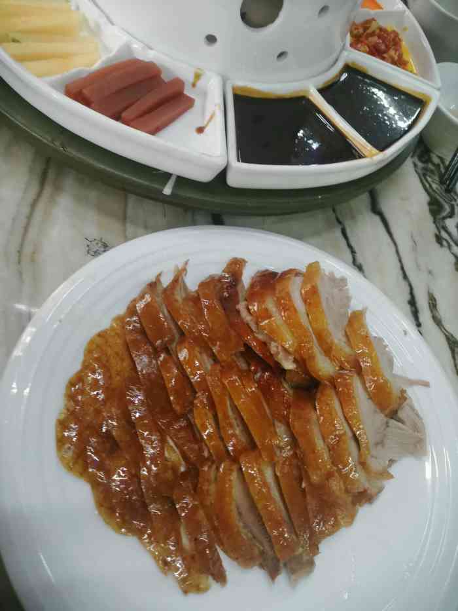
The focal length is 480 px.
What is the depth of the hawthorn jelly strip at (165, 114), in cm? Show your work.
Opposite edges: (136, 129), (193, 99)
Physical size ≈ 5.0 cm
Apparent size = √((193 − 136)² + (129 − 99)²) = 64 px
Distance = focal length × physical size ÷ apparent size = 480 × 5.0 ÷ 64 = 37.5 cm
